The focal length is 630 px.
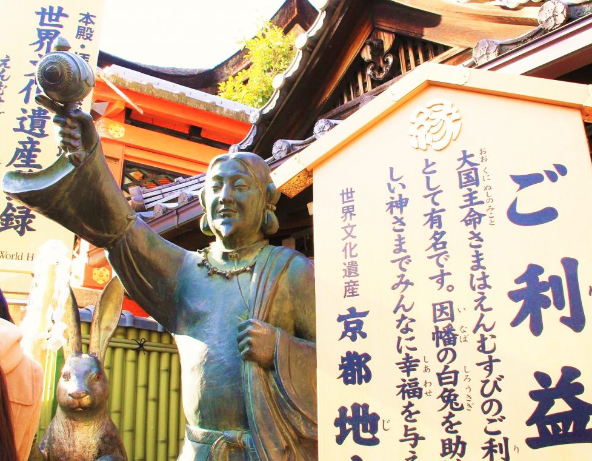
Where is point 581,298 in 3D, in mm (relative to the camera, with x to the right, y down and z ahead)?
(937, 224, 2056)

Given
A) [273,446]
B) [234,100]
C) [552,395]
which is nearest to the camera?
[552,395]

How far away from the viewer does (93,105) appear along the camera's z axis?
30.4ft

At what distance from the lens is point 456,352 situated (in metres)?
2.17

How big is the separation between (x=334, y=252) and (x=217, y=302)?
1.83 feet

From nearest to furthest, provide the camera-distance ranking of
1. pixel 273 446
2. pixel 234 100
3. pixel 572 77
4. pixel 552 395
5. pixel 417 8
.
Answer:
pixel 552 395 < pixel 273 446 < pixel 572 77 < pixel 417 8 < pixel 234 100

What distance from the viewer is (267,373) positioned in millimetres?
2473

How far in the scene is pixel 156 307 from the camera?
112 inches

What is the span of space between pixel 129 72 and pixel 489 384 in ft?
25.9

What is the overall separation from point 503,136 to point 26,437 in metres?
1.97

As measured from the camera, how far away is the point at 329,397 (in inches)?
90.8

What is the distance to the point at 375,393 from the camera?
2.25 meters

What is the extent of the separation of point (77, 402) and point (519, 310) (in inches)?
118

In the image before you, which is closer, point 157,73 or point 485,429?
point 485,429

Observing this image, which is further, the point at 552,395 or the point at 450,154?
the point at 450,154

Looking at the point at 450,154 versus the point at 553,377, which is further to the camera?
the point at 450,154

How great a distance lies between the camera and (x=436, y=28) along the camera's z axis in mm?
5323

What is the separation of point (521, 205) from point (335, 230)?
73 centimetres

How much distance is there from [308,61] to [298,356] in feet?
13.1

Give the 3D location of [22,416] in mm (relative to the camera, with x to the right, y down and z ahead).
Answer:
(-843, 571, 1931)

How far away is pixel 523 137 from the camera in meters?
2.34

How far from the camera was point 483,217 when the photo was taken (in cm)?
230

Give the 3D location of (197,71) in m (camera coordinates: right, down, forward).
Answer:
(-1.94, -3.13, 12.36)
